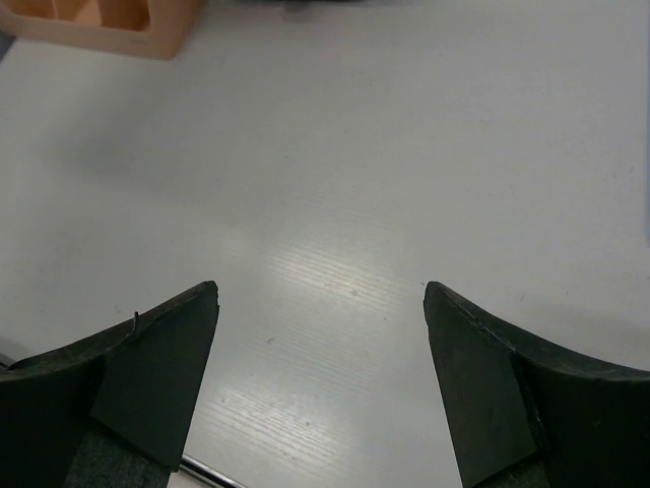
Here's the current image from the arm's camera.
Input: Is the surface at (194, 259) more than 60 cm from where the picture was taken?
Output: no
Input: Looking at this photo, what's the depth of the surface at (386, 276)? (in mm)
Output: 335 mm
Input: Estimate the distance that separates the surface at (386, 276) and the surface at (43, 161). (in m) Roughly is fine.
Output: 0.45 m
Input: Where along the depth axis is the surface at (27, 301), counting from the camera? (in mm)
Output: 417 mm
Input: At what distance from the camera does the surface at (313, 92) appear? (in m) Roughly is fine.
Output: 0.42 m
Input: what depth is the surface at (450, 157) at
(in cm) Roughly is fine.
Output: 36 cm
